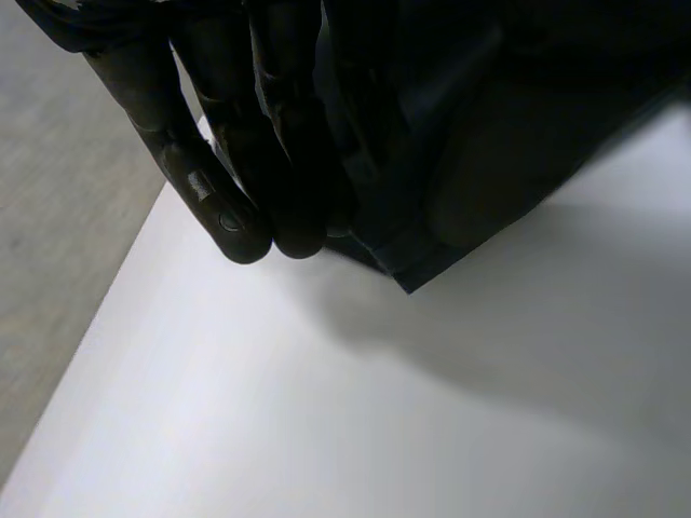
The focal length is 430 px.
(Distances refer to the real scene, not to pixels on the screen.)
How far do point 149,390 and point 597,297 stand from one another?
12.33 inches

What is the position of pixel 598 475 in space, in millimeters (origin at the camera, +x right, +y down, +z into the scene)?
(91, 77, 152)

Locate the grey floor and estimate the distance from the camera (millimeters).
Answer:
(54, 216), 448 millimeters

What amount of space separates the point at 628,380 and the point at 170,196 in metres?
0.452

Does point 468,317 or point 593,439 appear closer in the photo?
point 593,439

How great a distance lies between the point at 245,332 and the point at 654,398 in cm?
22.6

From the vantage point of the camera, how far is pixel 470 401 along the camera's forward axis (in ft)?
0.609

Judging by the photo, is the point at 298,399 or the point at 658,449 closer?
the point at 658,449

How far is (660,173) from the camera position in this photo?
193mm

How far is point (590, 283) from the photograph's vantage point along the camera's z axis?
7.34 inches

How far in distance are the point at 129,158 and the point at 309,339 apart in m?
0.365

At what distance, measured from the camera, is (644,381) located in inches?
6.26

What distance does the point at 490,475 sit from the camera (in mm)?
168

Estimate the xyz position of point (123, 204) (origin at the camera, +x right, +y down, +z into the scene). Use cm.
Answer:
(-25.7, -6.7, 48.7)

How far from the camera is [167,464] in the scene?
10.60 inches

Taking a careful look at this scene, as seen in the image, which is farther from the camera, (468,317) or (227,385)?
(227,385)

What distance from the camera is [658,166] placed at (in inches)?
7.64

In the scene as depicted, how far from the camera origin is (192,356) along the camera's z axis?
314 millimetres
